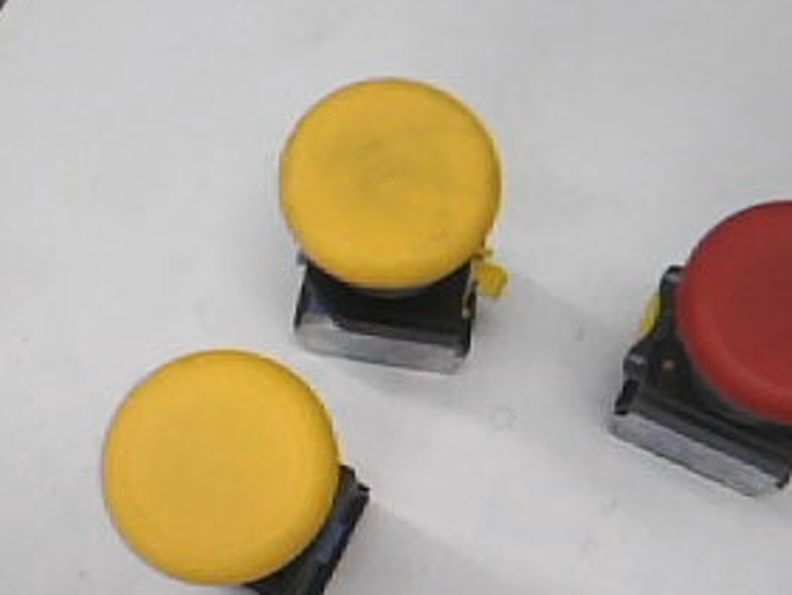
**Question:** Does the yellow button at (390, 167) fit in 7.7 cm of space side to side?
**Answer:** yes

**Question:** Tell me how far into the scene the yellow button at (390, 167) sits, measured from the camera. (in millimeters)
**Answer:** 233

